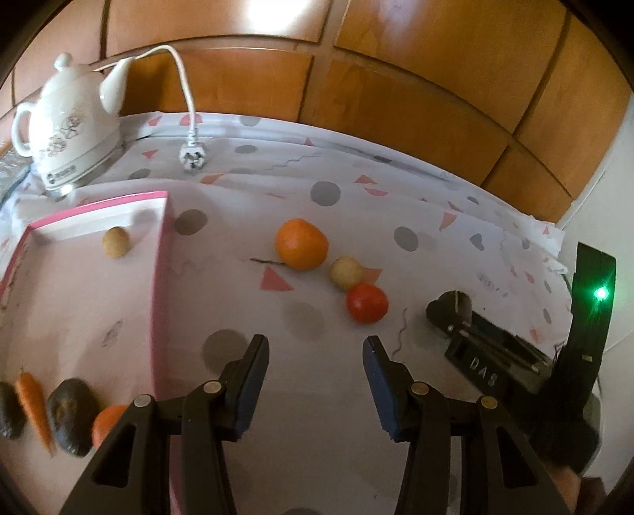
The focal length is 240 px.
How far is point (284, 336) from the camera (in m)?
0.15
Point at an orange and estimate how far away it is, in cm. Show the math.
Position in the image: (300, 244)
Edge pixels: (281, 225), (320, 264)
Span in pixels = √((320 - 281)² + (264 - 225)²) = 55 px
Physical span ≈ 4.0 cm
Depth = focal length × physical span / span in pixels = 240 × 4.0 / 55 = 17.5 cm
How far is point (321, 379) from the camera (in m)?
0.14
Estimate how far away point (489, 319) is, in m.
0.22
